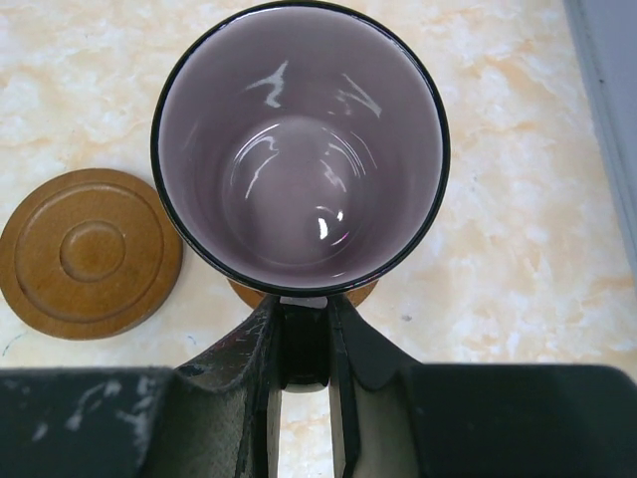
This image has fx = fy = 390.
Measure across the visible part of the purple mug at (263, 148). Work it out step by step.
Real size ≈ 8.3 cm
Edges: (150, 148), (449, 148)
Size in pixels = 449 - 150 = 299 px
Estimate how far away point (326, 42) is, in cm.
12.2
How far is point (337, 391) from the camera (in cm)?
8.5
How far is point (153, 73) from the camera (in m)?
0.283
